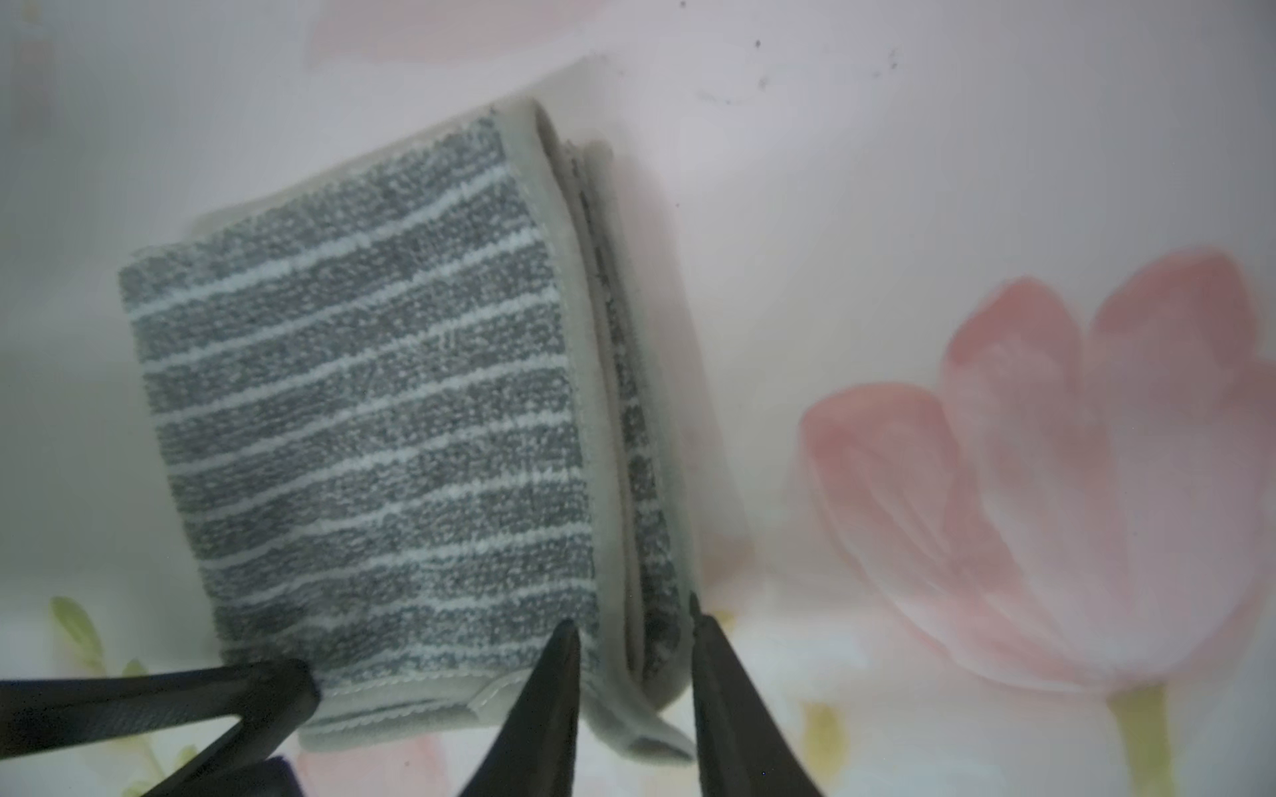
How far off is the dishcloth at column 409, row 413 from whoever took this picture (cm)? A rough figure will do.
11
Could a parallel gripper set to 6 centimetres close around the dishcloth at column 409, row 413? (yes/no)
no
